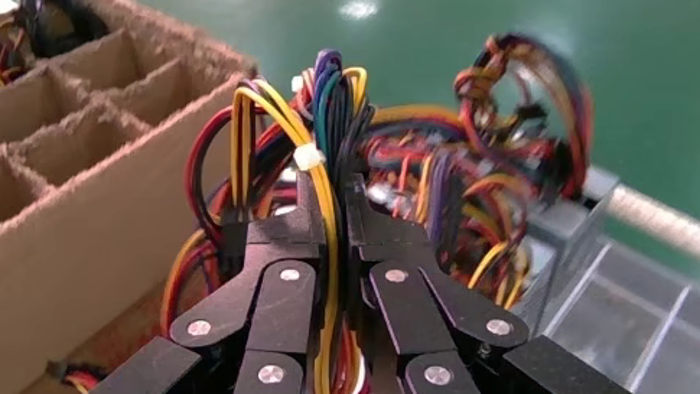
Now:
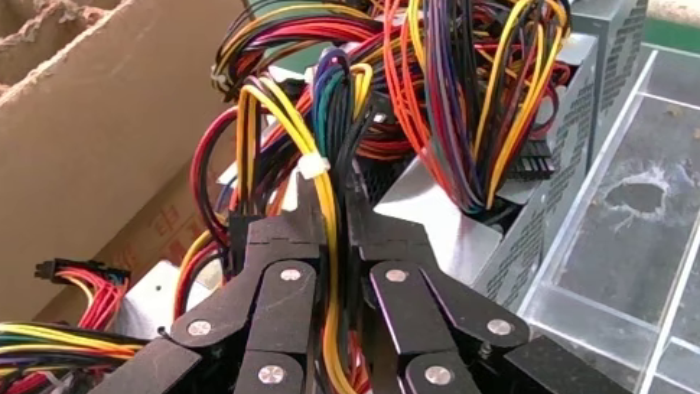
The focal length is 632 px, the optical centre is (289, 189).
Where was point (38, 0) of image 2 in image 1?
[81, 92]
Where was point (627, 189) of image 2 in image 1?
hidden
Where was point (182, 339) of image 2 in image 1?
on the gripper
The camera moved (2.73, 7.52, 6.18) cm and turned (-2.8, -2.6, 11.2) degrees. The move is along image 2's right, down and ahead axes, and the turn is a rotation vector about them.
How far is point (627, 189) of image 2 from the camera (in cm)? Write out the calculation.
Same point in image 1: hidden, so can't triangulate
Depth ≈ 47.0 cm
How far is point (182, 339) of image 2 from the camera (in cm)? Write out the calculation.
Same point in image 1: it moves with the camera, so can't triangulate
Depth ≈ 10.0 cm
